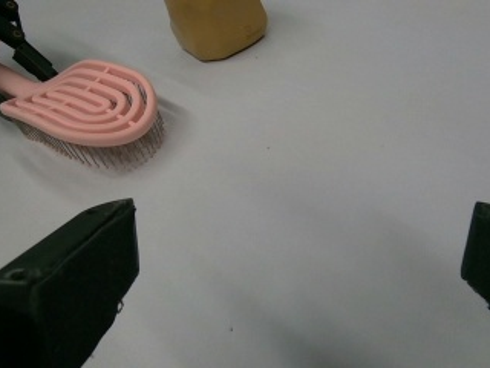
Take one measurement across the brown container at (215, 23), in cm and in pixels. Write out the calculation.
Real size ~ 8.0 cm
Opposite edges: (173, 30), (265, 30)
Apparent size = 265 - 173 = 92 px
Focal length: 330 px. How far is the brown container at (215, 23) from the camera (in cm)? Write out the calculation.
Depth = focal length * real size / apparent size = 330 * 8.0 / 92 = 28.7 cm
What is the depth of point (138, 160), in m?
0.23
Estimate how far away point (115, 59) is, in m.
0.32
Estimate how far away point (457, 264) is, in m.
0.15
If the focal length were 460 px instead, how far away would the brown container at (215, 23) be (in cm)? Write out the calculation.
Depth = focal length * real size / apparent size = 460 * 8.0 / 92 = 40.0 cm
